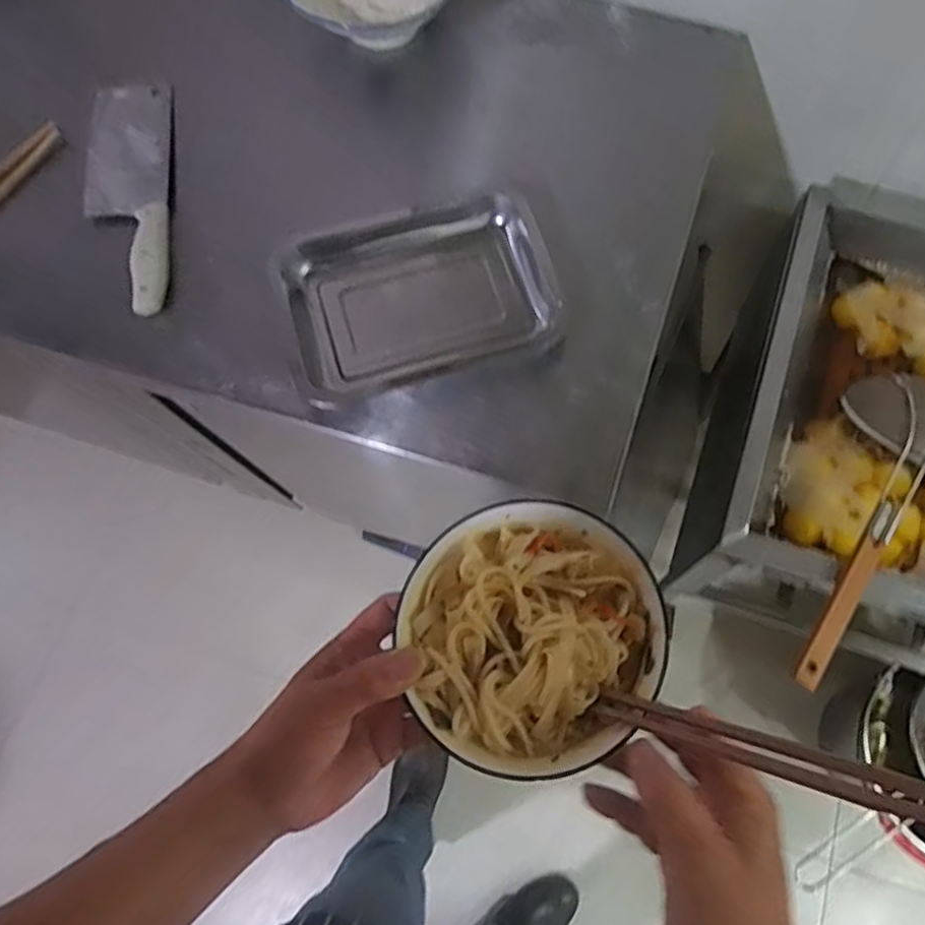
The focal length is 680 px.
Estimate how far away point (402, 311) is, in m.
0.63
